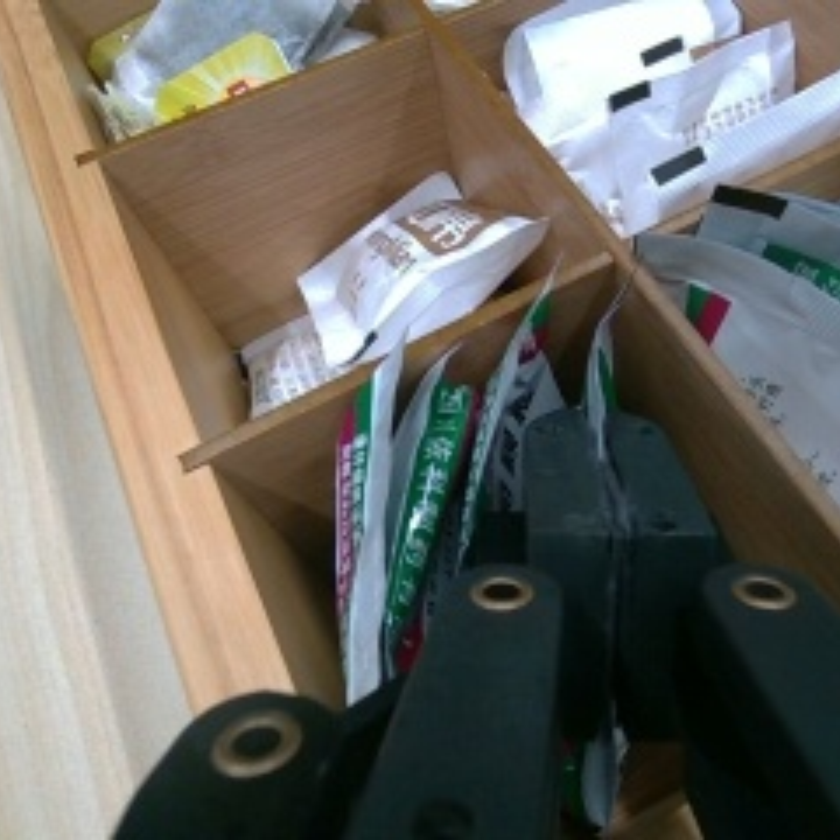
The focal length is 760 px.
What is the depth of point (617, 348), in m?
0.12
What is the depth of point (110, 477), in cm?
19.0
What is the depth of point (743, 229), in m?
0.11
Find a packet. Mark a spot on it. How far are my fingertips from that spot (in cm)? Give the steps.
Where the fingertips would meet: pixel (580, 463), depth ≈ 11.2 cm
Packet: pixel (421, 267), depth ≈ 13.8 cm
Ahead = object depth - fingertip depth = 13.8 - 11.2 = 2.6 cm
Right of the fingertips ≈ -2.7 cm
Down from the fingertips ≈ -3.4 cm
Total distance = sqrt(ahead^2 + right^2 + down^2) = sqrt(2.6^2 + (-2.7)^2 + (-3.4)^2) = 5.1 cm
